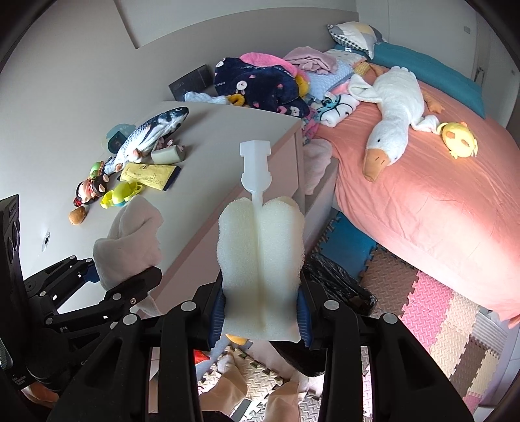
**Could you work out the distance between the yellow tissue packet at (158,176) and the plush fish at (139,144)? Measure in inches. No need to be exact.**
4 in

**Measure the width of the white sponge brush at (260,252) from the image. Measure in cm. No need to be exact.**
4 cm

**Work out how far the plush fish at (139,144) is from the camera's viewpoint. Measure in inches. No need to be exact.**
12 in

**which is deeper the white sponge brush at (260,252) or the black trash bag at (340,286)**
the black trash bag

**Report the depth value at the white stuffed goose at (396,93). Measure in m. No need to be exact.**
0.57 m

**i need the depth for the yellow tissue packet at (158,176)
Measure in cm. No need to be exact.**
28 cm

